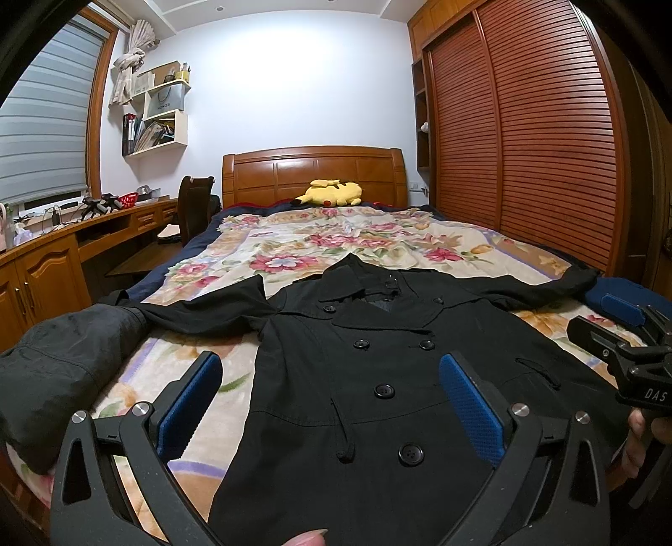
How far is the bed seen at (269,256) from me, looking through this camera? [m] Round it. Looks like 0.8 meters.
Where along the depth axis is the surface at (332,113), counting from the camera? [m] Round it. It's roughly 1.7 meters from the lens.
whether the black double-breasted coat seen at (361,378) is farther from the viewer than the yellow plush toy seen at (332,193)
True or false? False
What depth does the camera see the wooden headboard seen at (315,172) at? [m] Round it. Depth: 1.7 meters.
